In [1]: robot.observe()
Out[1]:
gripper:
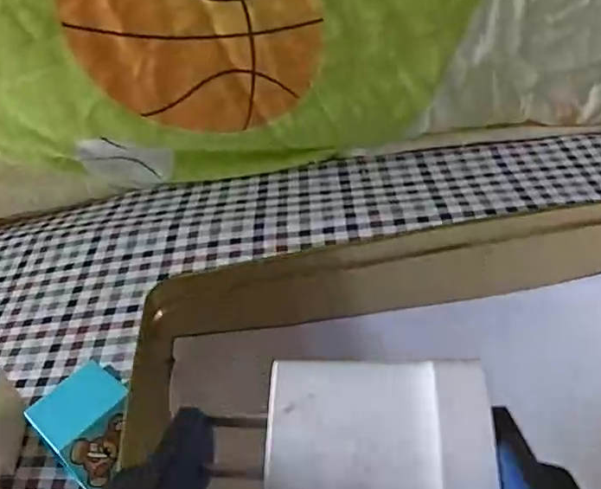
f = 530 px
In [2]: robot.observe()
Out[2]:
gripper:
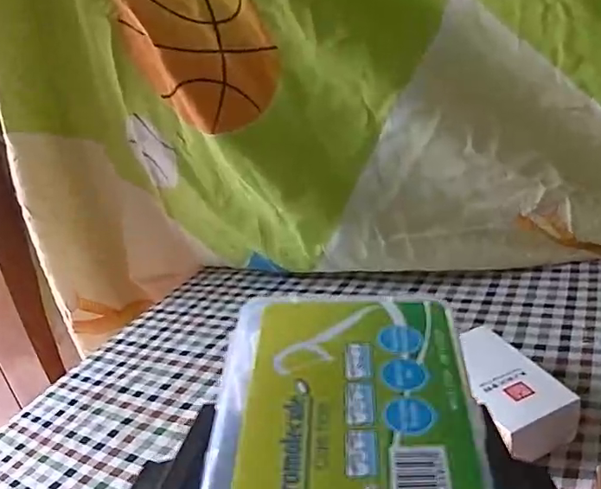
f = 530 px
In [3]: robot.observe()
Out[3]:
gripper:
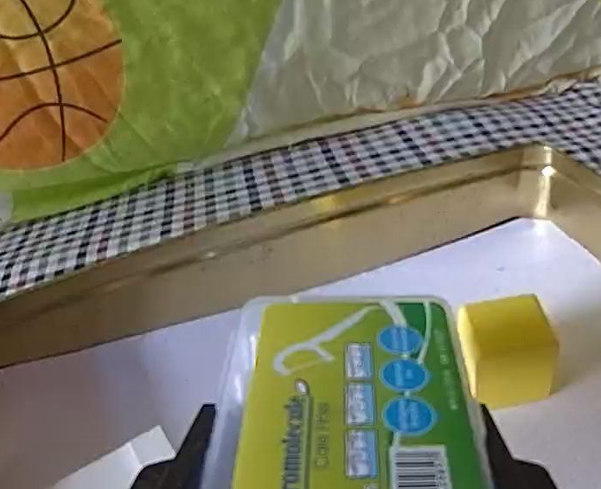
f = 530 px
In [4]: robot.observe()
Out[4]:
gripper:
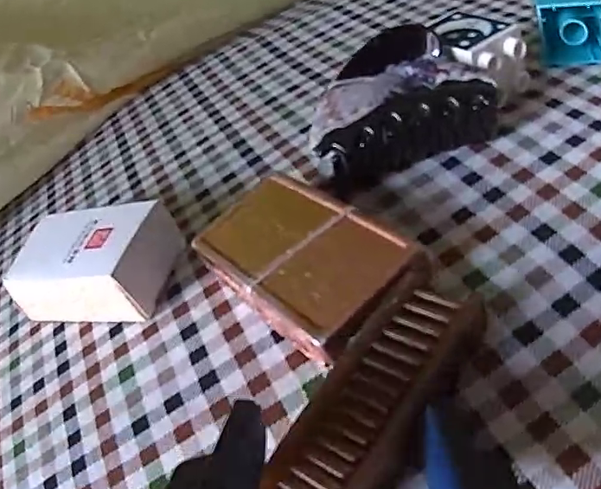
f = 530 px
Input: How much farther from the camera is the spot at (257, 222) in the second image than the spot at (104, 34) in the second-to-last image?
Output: 11.9 cm
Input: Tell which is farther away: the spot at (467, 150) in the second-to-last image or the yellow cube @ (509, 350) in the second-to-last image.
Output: the spot at (467, 150) in the second-to-last image
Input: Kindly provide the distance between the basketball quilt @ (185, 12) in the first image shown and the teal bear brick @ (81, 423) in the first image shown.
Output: 22.9 cm
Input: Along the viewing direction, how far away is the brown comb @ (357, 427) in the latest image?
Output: 11.7 cm
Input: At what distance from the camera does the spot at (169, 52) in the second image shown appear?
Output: 36.5 cm
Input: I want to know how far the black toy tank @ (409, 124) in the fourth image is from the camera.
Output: 17.9 cm
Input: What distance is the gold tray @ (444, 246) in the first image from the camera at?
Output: 22.1 cm
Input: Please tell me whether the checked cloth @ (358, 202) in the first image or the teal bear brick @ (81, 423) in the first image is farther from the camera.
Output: the checked cloth
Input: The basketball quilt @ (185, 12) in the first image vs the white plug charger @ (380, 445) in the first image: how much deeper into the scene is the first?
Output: 18.8 cm
